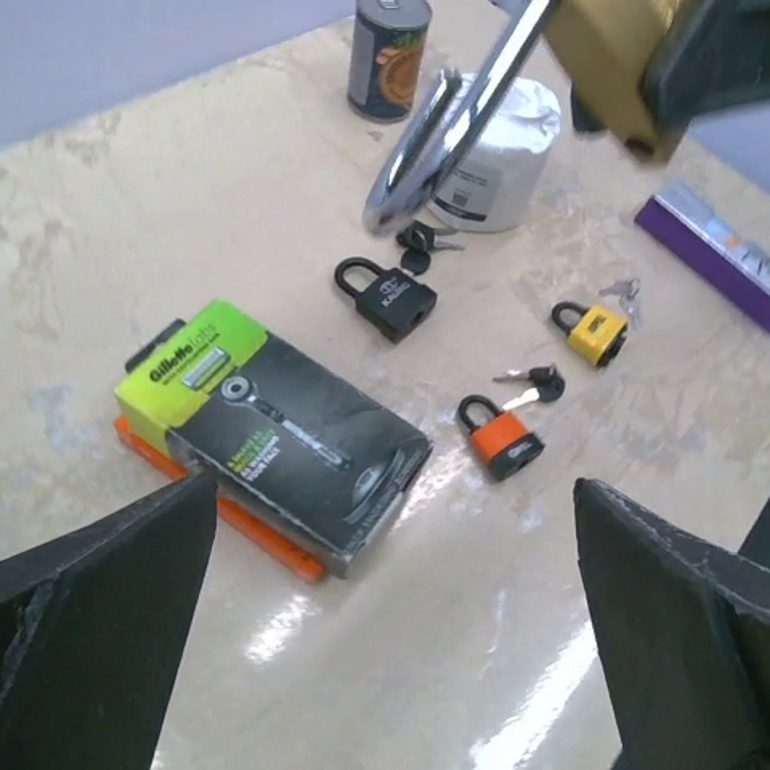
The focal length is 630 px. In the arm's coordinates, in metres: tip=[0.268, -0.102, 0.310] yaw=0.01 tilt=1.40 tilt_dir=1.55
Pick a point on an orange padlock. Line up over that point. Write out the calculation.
Orange padlock: at (504, 445)
Where the gripper would land: (328, 673)
Gap right in the picture ≈ 0.122 m
Gap up in the picture ≈ 0.162 m
Picture right, in the arm's axes = (cos(yaw), sin(yaw)) = (cos(0.01), sin(0.01)) = (1.000, 0.010)
Picture up, in the arm's axes = (-sin(yaw), cos(yaw)) = (-0.010, 1.000)
Move = gap right × picture right + gap up × picture up = 0.122 × (1.000, 0.010) + 0.162 × (-0.010, 1.000) = (0.120, 0.163) m
Target = tip + move = (0.268, -0.102) + (0.120, 0.163) = (0.388, 0.061) m
Distance to move = √(0.120² + 0.163²) = 0.202 m
Lined up before the move (within 0.02 m)? 0.202 ≥ 0.02, so no
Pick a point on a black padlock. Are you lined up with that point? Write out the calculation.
Black padlock: at (397, 303)
Where the gripper would land: (328, 673)
Gap right in the picture ≈ 0.035 m
Gap up in the picture ≈ 0.283 m
Picture right, in the arm's axes = (cos(yaw), sin(yaw)) = (cos(0.01), sin(0.01)) = (1.000, 0.010)
Picture up, in the arm's axes = (-sin(yaw), cos(yaw)) = (-0.010, 1.000)
Move = gap right × picture right + gap up × picture up = 0.035 × (1.000, 0.010) + 0.283 × (-0.010, 1.000) = (0.032, 0.283) m
Target = tip + move = (0.268, -0.102) + (0.032, 0.283) = (0.300, 0.181) m
Distance to move = √(0.032² + 0.283²) = 0.285 m
Lined up (within 0.02 m)? 0.285 ≥ 0.02, so no
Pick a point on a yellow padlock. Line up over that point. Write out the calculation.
Yellow padlock: at (597, 337)
Where the gripper would land: (328, 673)
Gap right in the picture ≈ 0.214 m
Gap up in the picture ≈ 0.272 m
Picture right, in the arm's axes = (cos(yaw), sin(yaw)) = (cos(0.01), sin(0.01)) = (1.000, 0.010)
Picture up, in the arm's axes = (-sin(yaw), cos(yaw)) = (-0.010, 1.000)
Move = gap right × picture right + gap up × picture up = 0.214 × (1.000, 0.010) + 0.272 × (-0.010, 1.000) = (0.211, 0.274) m
Target = tip + move = (0.268, -0.102) + (0.211, 0.274) = (0.479, 0.172) m
Distance to move = √(0.211² + 0.274²) = 0.346 m
Lined up before the move (within 0.02 m)? 0.346 ≥ 0.02, so no
